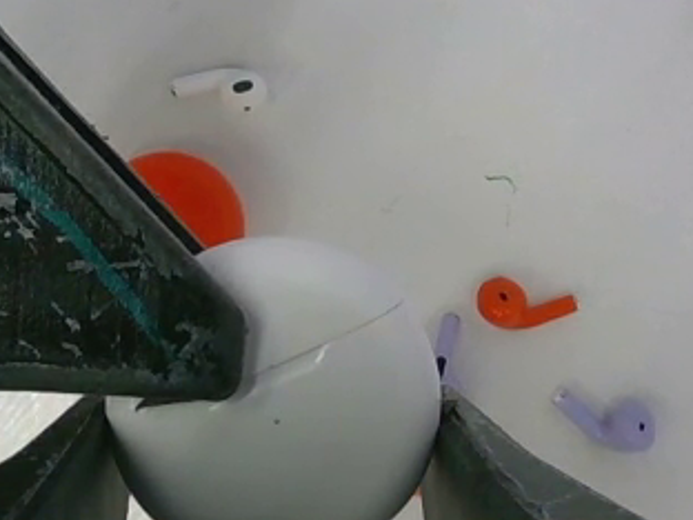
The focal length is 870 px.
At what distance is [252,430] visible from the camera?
0.115 metres

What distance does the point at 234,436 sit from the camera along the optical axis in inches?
4.55

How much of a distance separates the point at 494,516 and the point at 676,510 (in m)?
0.212

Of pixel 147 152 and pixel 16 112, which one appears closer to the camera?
pixel 16 112

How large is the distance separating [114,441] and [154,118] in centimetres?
18.6

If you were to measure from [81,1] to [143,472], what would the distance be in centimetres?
21.9

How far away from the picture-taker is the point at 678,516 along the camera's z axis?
283mm

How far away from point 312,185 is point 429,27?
0.066 meters

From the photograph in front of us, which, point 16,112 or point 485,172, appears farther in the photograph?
point 485,172

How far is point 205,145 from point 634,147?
142 millimetres

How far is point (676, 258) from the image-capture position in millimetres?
292

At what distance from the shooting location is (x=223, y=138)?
0.950ft

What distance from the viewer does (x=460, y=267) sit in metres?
0.288

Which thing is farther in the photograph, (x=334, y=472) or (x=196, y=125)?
(x=196, y=125)

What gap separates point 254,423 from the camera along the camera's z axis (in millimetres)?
115

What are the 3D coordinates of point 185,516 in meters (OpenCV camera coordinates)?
(-0.023, 0.036, 0.119)

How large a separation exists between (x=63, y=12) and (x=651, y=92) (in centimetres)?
19.9

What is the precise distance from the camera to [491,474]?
102 mm

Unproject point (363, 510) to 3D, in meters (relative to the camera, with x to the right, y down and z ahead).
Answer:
(0.002, 0.035, 0.121)

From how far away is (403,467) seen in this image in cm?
12.2

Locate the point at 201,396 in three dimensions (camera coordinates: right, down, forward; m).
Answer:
(-0.019, 0.018, 0.111)
